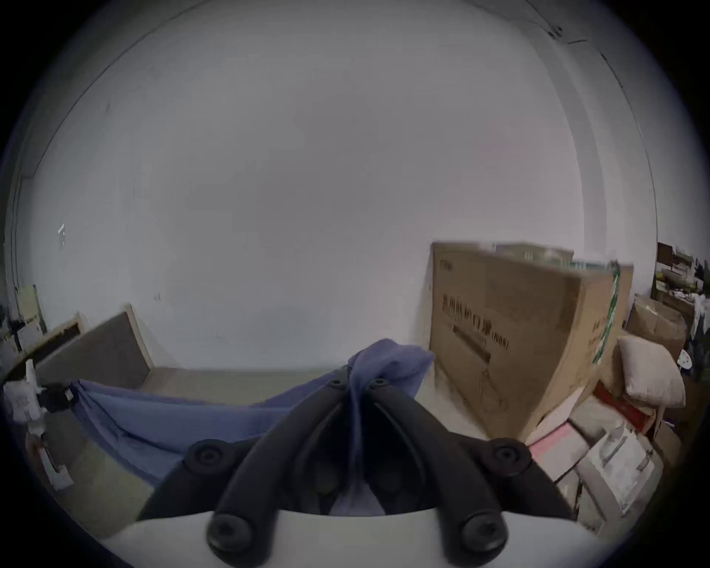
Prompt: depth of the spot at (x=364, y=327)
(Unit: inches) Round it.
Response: Roughly 33 inches.

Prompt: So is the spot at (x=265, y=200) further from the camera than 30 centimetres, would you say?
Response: Yes.

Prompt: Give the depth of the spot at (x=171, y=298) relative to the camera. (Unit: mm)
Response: That's 716 millimetres.

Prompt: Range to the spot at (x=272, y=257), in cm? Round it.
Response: Somewhere near 74 centimetres.

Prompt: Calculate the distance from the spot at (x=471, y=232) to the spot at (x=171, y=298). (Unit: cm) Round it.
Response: Straight line: 137 centimetres.

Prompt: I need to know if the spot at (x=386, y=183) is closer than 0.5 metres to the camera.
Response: No.

